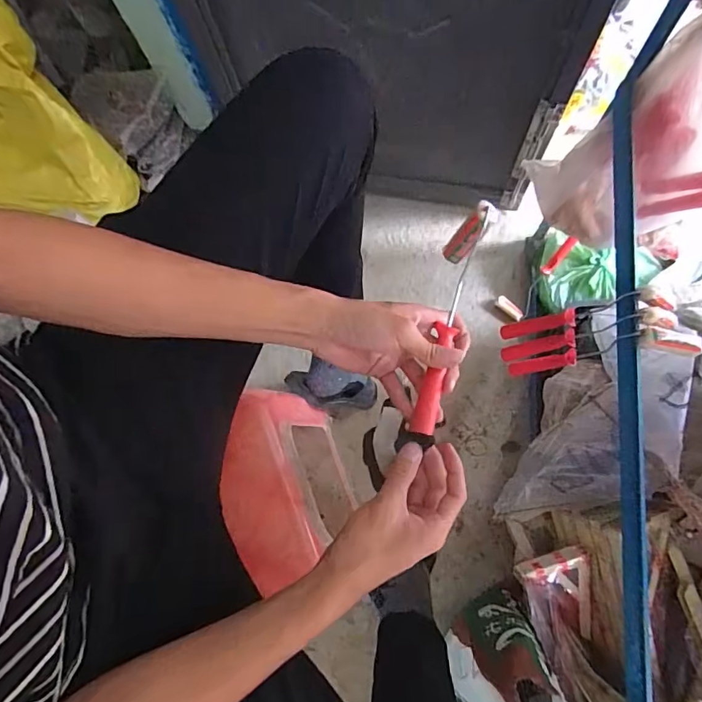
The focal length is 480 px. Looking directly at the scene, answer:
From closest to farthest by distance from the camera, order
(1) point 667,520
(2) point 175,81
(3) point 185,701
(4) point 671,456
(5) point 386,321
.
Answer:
(3) point 185,701 → (5) point 386,321 → (4) point 671,456 → (1) point 667,520 → (2) point 175,81

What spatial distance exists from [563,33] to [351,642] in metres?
1.053

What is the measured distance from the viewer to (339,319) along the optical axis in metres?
0.421

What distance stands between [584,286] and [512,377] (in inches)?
9.04

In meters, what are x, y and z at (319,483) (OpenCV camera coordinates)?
(-0.060, 0.272, 0.962)

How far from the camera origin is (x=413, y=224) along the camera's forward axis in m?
1.081

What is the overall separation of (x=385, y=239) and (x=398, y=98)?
0.282 meters

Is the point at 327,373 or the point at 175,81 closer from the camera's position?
the point at 327,373

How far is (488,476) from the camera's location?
0.927 metres

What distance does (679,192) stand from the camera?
61.8cm

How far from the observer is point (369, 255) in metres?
1.090

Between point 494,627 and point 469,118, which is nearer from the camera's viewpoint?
point 494,627

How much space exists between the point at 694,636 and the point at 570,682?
7.83 inches

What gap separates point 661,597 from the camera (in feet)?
2.314

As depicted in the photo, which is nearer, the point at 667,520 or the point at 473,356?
the point at 667,520

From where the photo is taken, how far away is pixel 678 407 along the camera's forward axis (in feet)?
1.953

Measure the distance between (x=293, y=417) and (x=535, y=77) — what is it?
64.4cm

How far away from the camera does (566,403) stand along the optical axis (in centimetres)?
75.1

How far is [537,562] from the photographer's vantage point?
2.407 feet

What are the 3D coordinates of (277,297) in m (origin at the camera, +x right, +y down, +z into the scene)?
(-0.059, -0.042, 0.410)

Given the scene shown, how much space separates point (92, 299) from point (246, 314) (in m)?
0.108

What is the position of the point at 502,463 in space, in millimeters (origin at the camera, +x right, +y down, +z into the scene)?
(311, 231, 936)

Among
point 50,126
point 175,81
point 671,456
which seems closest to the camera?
point 671,456
